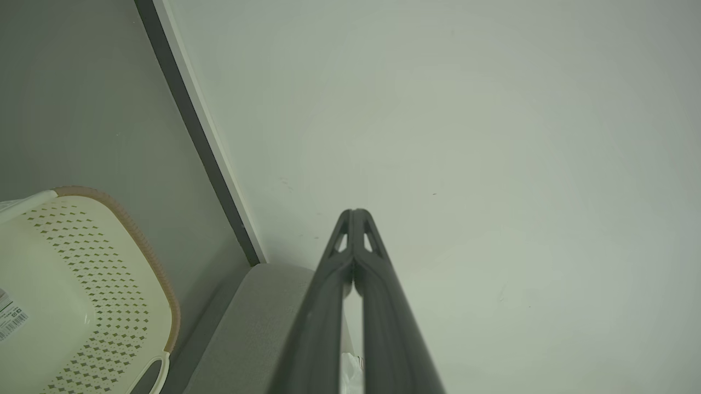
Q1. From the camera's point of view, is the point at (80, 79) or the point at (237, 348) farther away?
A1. the point at (237, 348)

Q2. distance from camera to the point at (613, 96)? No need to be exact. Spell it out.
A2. five hundred seven millimetres

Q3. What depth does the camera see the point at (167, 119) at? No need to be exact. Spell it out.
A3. five hundred seventy-four millimetres

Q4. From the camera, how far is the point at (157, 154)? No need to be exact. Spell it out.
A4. five hundred fifty-one millimetres

